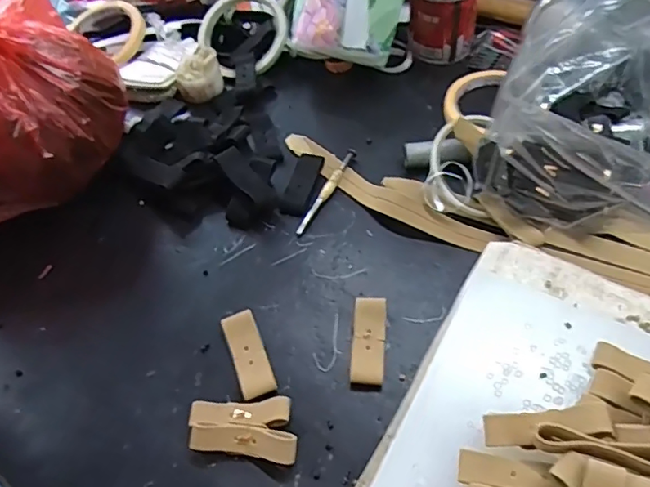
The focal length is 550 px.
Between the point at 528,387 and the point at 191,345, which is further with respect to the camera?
the point at 191,345

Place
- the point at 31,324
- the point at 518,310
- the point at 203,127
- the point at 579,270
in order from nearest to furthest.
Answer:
the point at 518,310 < the point at 579,270 < the point at 31,324 < the point at 203,127

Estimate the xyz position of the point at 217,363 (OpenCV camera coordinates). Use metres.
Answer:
(-0.071, 0.079, 0.365)

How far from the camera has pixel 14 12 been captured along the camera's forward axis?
0.426 metres

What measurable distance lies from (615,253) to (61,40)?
42.7 cm

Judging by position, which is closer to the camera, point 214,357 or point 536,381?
point 536,381

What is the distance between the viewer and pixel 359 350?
0.357 m

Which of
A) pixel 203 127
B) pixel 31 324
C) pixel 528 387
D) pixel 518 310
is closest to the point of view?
pixel 528 387

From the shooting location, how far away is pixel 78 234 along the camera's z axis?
0.440 m

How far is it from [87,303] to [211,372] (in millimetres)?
113

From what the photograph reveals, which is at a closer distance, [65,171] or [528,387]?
[528,387]

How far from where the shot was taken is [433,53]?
525 millimetres

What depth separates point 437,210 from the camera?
411mm

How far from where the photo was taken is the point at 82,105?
1.331ft

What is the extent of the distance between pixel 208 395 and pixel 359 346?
0.102 meters

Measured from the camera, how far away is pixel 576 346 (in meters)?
0.300

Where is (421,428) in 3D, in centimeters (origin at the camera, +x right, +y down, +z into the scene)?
(5.0, 9.5, 28.0)

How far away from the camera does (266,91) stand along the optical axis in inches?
20.83

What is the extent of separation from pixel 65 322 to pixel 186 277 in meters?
0.088

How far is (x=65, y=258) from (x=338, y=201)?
8.52 inches

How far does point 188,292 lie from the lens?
39.9 centimetres

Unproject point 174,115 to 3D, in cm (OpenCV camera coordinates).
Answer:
(-13.7, -11.7, 50.4)

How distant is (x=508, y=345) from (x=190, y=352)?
20.4cm
